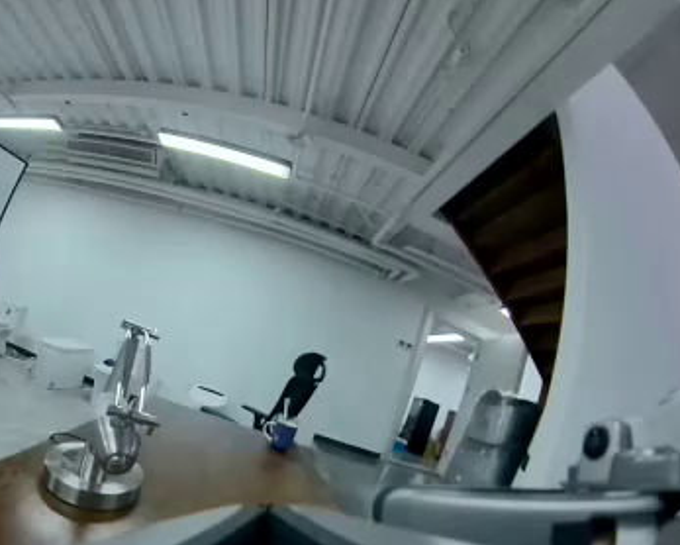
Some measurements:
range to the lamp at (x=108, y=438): 10.3 inches.
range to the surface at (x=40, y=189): 110.7 inches.
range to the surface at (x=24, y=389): 59.8 inches.
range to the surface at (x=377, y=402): 125.8 inches.
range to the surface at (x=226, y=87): 81.3 inches.
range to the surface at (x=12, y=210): 102.0 inches.
